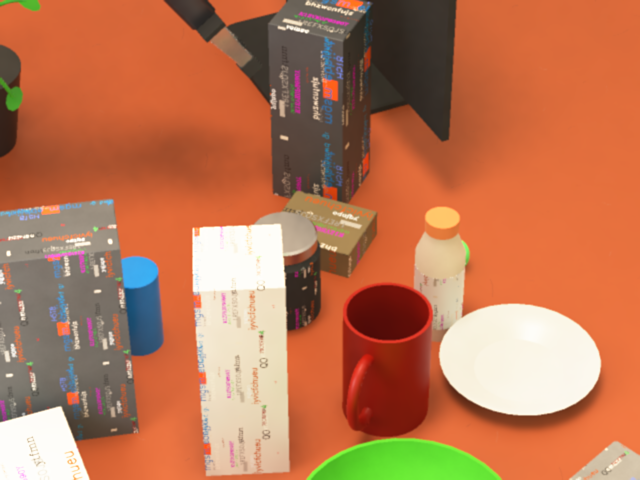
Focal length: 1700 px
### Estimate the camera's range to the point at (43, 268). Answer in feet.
Roughly 4.3 feet from the viewpoint.

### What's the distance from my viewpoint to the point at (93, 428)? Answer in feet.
Around 4.7 feet.

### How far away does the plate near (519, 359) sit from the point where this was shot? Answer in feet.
Maybe 5.0 feet.

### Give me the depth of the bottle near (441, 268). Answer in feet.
About 4.9 feet.

